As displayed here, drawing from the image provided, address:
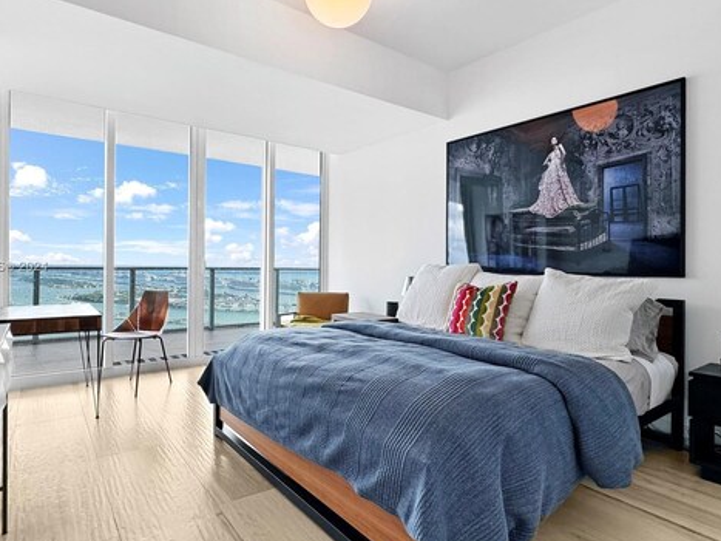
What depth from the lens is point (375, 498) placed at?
152cm

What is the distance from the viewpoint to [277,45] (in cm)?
311

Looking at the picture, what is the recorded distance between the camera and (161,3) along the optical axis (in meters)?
2.62

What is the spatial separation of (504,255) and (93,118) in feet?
12.3

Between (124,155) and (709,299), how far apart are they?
4.61 metres

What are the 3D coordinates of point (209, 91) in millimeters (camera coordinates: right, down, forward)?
(-1138, -1338, 3508)

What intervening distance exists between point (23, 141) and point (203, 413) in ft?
9.11

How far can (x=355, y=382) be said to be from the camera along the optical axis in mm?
1774

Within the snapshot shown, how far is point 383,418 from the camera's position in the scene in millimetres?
1581

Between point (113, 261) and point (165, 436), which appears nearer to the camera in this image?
point (165, 436)

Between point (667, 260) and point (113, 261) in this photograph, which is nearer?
point (667, 260)

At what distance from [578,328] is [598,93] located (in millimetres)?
1657

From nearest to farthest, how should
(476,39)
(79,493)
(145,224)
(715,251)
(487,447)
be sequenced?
(487,447) → (79,493) → (715,251) → (476,39) → (145,224)

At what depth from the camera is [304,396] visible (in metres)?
1.93

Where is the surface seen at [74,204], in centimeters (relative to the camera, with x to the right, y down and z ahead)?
(-254, -58, 411)

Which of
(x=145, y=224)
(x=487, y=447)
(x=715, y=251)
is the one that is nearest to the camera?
(x=487, y=447)

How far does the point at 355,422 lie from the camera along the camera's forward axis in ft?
5.43

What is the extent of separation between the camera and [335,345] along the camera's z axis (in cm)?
231

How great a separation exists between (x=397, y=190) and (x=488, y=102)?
124 centimetres

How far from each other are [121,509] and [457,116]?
3.70 m

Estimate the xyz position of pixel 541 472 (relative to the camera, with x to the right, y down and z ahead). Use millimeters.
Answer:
(574, 642, 1537)

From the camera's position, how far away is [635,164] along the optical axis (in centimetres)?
301
